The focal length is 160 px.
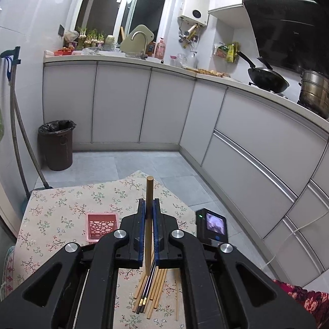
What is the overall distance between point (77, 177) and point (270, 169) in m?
1.155

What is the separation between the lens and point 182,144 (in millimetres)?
1465

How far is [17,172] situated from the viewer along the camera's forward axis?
501 millimetres

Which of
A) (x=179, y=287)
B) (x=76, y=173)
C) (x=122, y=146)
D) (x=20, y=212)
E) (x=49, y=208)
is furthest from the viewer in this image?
(x=122, y=146)

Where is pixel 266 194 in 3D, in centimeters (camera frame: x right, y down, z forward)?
(55.4, 15.9, 69.3)

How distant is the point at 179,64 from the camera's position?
1396mm

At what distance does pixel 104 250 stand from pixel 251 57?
1814 mm

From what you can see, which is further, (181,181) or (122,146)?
(122,146)

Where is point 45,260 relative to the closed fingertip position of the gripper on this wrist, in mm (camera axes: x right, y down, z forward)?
(-282, 211, 123)

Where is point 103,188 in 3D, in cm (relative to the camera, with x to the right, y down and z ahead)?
(-21.6, 8.5, 51.8)

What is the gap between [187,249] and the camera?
66 millimetres

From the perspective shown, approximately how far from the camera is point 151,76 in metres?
1.046

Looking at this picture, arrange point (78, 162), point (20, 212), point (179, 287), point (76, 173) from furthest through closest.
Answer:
point (78, 162) > point (76, 173) > point (20, 212) > point (179, 287)

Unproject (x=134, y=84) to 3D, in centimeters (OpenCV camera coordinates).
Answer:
(-21.4, -59.3, 102.9)

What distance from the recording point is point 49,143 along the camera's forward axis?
0.780 metres

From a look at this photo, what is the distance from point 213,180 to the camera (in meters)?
1.104

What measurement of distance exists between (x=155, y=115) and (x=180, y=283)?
1.177m

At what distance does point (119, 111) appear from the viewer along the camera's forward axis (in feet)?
3.643

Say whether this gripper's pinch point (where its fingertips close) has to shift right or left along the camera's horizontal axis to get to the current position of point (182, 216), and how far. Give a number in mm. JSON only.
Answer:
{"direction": "right", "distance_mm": 76}

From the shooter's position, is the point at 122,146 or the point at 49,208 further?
the point at 122,146

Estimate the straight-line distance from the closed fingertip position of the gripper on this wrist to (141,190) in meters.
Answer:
0.441

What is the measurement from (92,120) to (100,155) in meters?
0.295

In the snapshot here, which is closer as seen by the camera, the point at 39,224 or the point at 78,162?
the point at 39,224

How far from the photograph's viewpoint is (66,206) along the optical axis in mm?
411

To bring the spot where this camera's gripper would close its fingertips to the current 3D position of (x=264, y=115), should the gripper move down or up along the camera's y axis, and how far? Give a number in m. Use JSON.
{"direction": "up", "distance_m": 0.297}

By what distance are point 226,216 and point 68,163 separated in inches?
45.09

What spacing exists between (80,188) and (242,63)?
1.791 metres
